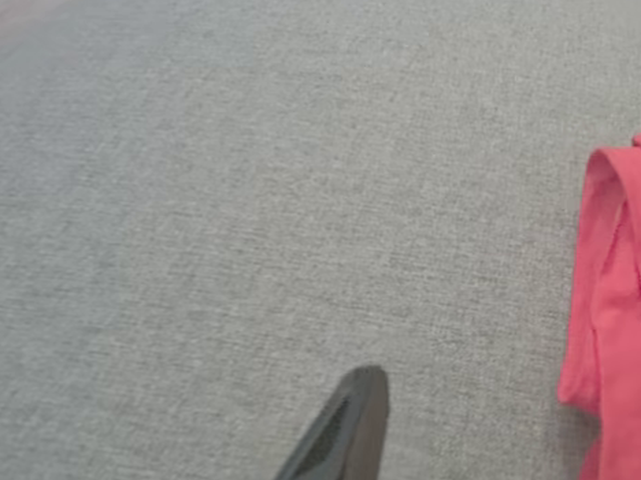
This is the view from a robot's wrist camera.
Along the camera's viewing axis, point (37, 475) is 6.0 inches out.
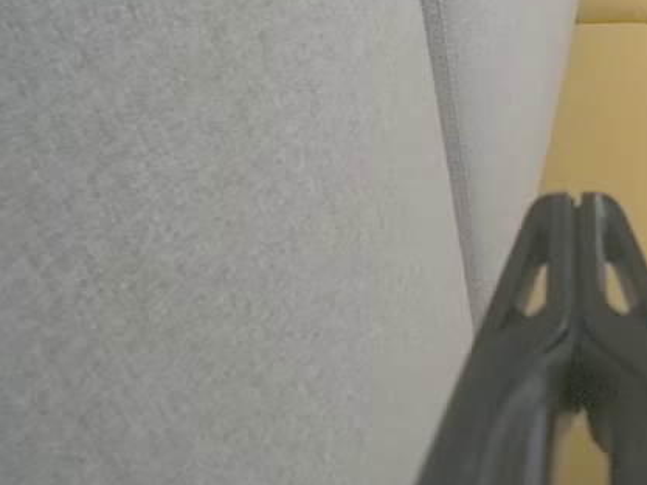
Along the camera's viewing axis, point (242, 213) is 9.6 inches out.
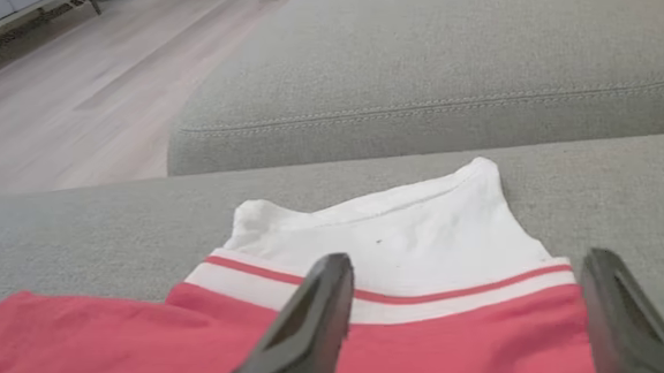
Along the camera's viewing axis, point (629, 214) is 8.8 inches out.
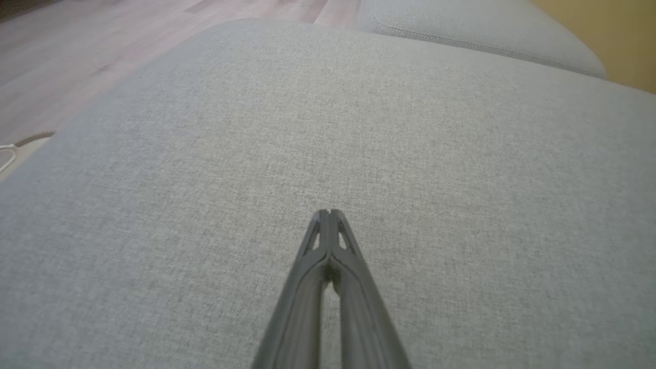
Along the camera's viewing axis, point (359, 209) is 5.8 inches out.
